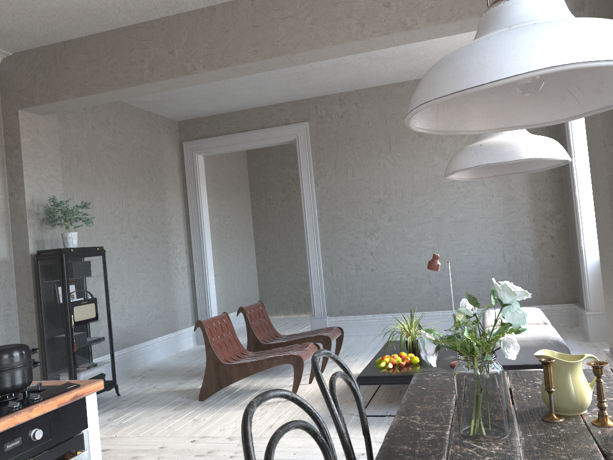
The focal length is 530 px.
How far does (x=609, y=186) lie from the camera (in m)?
3.51

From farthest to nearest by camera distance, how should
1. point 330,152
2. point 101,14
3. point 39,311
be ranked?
point 330,152 → point 39,311 → point 101,14

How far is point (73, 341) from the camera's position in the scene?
4.64 m

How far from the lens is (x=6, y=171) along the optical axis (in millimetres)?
4902

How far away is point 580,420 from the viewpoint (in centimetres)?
146

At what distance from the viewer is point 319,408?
13.6 feet

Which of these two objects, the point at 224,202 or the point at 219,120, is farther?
the point at 224,202

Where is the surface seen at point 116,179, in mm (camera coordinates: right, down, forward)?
(-2570, -610, 6398)

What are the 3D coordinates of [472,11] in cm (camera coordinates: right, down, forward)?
(101, -155, 376)

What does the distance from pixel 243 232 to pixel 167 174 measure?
2436 millimetres

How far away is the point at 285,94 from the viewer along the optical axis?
7005 millimetres

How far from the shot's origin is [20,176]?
4857 millimetres

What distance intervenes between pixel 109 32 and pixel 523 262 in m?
5.16

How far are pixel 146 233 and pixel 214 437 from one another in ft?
12.4

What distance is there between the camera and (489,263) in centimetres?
664

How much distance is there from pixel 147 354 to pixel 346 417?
11.9ft

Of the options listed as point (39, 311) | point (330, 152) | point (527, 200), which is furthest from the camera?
point (330, 152)

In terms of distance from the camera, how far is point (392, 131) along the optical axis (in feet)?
22.9

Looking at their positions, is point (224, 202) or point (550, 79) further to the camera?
point (224, 202)

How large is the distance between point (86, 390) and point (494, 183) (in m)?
5.68

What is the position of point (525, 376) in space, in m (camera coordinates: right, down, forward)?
(0.72, 0.53, 1.94)

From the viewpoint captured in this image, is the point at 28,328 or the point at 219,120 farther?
the point at 219,120

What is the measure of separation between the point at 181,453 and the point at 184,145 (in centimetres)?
522
